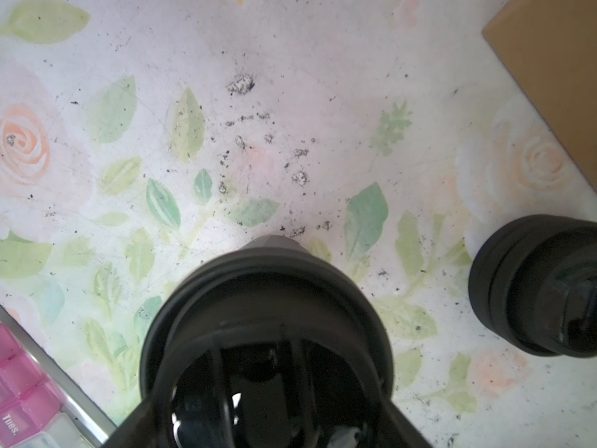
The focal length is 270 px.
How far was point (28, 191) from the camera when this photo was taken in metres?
0.178

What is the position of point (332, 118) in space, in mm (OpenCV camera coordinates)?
(21, -66, 197)

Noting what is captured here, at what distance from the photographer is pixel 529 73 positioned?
0.645 feet

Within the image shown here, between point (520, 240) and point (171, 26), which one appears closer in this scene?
point (171, 26)

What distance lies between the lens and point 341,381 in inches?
3.10

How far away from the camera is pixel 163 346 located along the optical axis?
0.085m

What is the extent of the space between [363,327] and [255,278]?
0.127ft

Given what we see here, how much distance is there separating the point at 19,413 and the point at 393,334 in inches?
11.64

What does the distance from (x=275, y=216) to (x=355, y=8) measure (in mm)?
134

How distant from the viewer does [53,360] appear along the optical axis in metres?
0.197

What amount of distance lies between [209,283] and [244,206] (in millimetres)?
115

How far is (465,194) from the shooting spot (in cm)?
21.4

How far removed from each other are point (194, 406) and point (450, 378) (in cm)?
23.0

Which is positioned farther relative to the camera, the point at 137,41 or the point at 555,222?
the point at 555,222

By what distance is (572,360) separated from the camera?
242mm

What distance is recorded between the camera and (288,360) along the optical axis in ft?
0.246

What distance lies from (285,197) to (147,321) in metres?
0.139

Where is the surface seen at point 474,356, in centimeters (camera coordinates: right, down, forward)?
(13.9, 10.0, 23.2)

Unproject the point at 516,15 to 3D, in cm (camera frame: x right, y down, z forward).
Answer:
(12.0, -10.8, 17.8)

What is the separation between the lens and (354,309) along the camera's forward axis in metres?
0.091
